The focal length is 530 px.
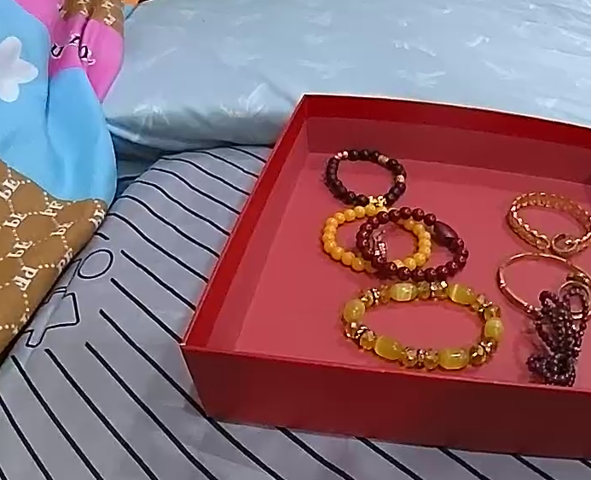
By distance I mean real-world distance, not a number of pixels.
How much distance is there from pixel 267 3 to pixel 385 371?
1.964 ft

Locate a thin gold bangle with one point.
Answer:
(535, 279)

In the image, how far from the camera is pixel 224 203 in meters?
0.350

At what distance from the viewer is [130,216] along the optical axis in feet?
1.124

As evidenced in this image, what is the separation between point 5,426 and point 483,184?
0.329 metres

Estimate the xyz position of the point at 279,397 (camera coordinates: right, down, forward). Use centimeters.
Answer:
(-0.6, 6.0, 19.5)

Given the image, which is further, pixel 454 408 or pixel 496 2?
pixel 496 2

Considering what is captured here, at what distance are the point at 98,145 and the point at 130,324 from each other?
0.173 meters

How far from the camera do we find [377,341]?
0.237 meters

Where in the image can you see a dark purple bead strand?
(554,334)

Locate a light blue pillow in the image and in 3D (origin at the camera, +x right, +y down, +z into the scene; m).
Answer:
[480, 49], at (0.182, -0.202, 0.489)

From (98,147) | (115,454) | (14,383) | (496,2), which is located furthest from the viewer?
(496,2)

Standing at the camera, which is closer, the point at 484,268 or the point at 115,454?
the point at 115,454

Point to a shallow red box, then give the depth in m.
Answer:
[446, 411], 0.179 m

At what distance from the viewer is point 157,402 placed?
224mm

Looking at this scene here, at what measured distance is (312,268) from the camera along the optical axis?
0.290 m

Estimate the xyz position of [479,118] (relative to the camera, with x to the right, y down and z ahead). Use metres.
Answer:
(0.126, -0.089, 0.347)

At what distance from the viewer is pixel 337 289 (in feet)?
0.902

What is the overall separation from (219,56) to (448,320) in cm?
33.3

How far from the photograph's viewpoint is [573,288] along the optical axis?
0.265 m

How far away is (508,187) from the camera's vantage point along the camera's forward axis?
34.7cm
